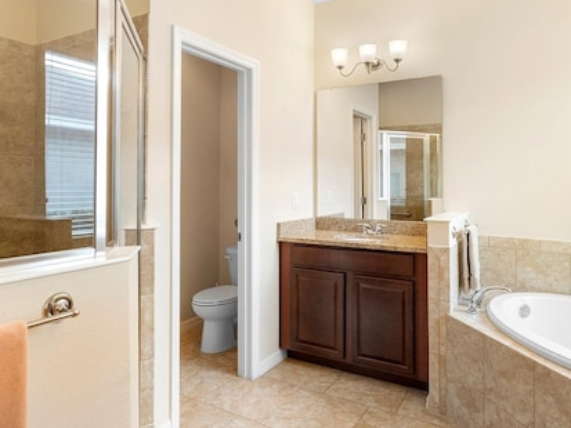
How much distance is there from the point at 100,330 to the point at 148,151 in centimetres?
92

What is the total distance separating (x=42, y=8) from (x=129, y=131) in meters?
0.97

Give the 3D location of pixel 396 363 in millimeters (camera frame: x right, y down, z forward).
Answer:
(689, 922, 2352)

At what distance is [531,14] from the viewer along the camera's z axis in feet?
7.51

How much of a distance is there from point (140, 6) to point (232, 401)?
2.18 metres

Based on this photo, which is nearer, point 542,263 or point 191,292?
point 542,263

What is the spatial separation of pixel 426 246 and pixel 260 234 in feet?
3.48

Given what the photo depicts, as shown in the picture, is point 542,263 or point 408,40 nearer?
point 542,263

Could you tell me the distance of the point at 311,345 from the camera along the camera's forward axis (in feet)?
8.76

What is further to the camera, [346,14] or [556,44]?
[346,14]

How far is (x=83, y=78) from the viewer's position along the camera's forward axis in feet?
5.09

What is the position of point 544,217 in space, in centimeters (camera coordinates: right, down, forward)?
(163, 2, 231)

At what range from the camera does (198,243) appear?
3592 millimetres

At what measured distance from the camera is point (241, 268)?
2529mm

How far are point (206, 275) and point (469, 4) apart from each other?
3.08 m

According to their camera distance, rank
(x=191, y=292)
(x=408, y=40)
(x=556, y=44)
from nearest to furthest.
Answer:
(x=556, y=44)
(x=408, y=40)
(x=191, y=292)

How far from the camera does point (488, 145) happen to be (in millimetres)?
2463

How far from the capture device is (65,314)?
3.66ft

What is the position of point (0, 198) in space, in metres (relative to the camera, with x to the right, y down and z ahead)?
(-1.39, -0.08, 1.94)

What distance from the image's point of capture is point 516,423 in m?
1.61

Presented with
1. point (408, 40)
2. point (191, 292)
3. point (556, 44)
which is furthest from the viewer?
point (191, 292)

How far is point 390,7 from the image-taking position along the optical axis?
275cm

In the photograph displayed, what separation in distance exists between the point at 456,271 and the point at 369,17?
78.8 inches
